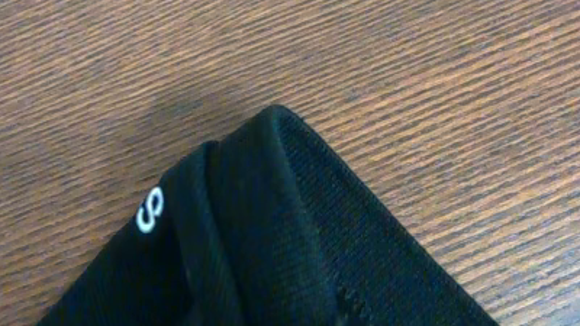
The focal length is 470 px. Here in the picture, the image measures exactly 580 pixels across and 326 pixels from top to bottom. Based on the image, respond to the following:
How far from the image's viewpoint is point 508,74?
0.112 metres

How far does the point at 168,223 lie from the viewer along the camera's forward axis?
0.297 ft

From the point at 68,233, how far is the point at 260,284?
0.053 m

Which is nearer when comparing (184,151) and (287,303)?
(287,303)

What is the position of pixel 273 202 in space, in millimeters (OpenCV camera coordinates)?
(-3, 7, 84)

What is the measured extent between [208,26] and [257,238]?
0.192 feet

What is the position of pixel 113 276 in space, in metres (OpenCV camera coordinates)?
(-0.035, 0.023, 0.093)

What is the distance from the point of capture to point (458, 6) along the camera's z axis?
0.115 meters

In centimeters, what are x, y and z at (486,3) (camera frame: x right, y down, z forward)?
(4.8, -3.9, 11.5)

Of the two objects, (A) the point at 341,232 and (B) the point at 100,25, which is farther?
(B) the point at 100,25

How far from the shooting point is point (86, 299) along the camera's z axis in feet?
0.306

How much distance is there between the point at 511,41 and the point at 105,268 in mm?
105

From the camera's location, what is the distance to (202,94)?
112 millimetres

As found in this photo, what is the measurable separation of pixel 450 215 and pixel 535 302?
0.082 feet

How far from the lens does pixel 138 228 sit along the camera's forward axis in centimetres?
9.4

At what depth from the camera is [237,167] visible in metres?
0.088

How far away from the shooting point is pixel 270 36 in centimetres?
11.4

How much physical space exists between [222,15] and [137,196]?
0.159ft

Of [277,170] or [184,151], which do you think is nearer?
[277,170]

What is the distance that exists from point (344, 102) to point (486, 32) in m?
0.039

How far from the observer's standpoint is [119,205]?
0.107m
